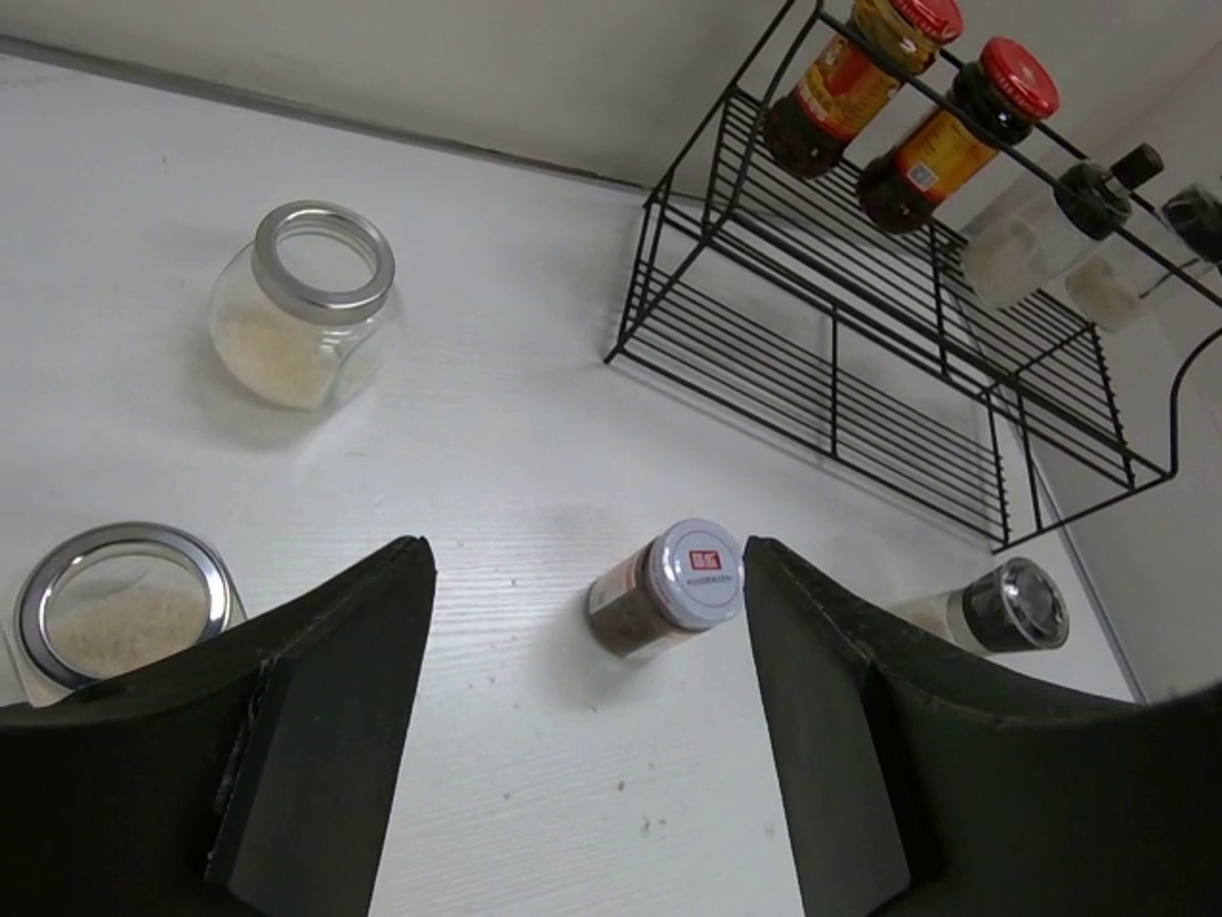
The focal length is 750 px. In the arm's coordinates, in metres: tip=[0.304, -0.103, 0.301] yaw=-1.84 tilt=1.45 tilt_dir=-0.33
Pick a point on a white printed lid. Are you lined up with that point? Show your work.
White printed lid: at (694, 558)
Going straight down, the gripper lands at: (343, 772)
Error right in the image ≈ 0.154 m
Error up in the image ≈ 0.109 m
Image right, in the arm's axes = (cos(yaw), sin(yaw)) = (cos(-1.84), sin(-1.84)) = (-0.266, -0.964)
Image up, in the arm's axes = (-sin(yaw), cos(yaw)) = (0.964, -0.266)
Move = error right · image right + error up · image up = 0.154 · (-0.266, -0.964) + 0.109 · (0.964, -0.266) = (0.064, -0.177) m
Target = tip + move = (0.304, -0.103) + (0.064, -0.177) = (0.368, -0.280) m
Length of the move = √(0.064² + (-0.177)²) = 0.188 m
Lined up (within 0.02 m)? 0.188 ≥ 0.02, so no
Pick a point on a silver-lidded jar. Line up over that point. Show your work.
Silver-lidded jar: at (128, 593)
Going straight down, the gripper lands at: (343, 772)
Error right in the image ≈ -0.115 m
Error up in the image ≈ 0.071 m
Image right, in the arm's axes = (cos(yaw), sin(yaw)) = (cos(-1.84), sin(-1.84)) = (-0.266, -0.964)
Image up, in the arm's axes = (-sin(yaw), cos(yaw)) = (0.964, -0.266)
Move = error right · image right + error up · image up = -0.115 · (-0.266, -0.964) + 0.071 · (0.964, -0.266) = (0.099, 0.092) m
Target = tip + move = (0.304, -0.103) + (0.099, 0.092) = (0.403, -0.011) m
Length of the move = √(0.099² + 0.092²) = 0.135 m
Lined up to begin with (within 0.02 m)? 0.135 ≥ 0.02, so no
